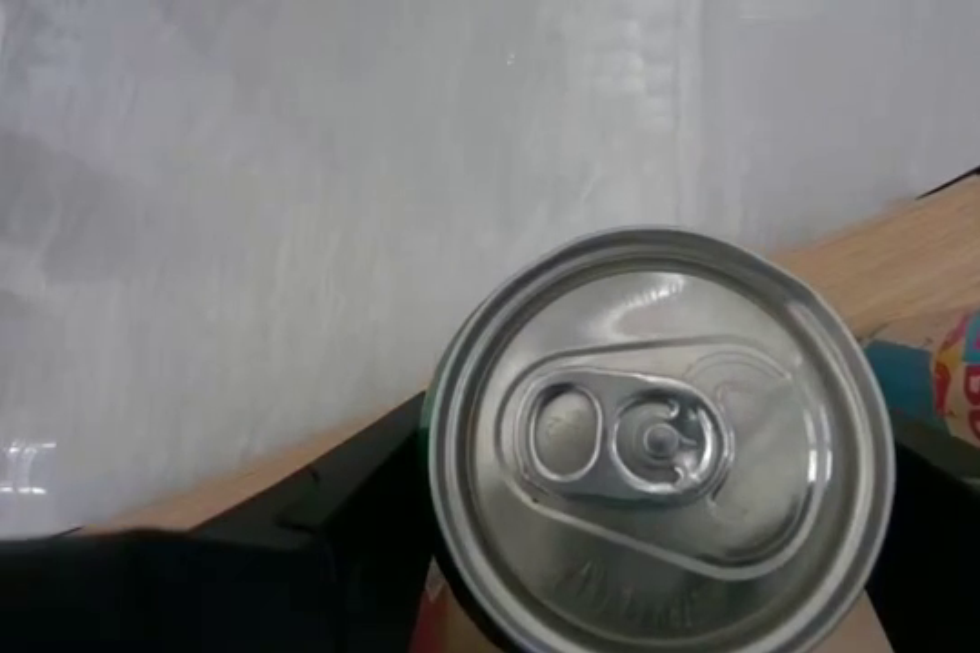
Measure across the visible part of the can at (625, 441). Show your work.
Physical size ≈ 6.2 cm
Edge pixels: (428, 441), (890, 441)
Apparent size = 890 - 428 = 462 px
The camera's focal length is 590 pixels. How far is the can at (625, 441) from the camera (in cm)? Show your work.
Depth = focal length · physical size / apparent size = 590 · 6.2 / 462 = 7.9 cm
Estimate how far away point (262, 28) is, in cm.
27.4
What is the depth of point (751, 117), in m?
0.28
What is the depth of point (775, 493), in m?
0.08
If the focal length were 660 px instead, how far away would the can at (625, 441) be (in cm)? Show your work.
Depth = focal length · physical size / apparent size = 660 · 6.2 / 462 = 8.9 cm
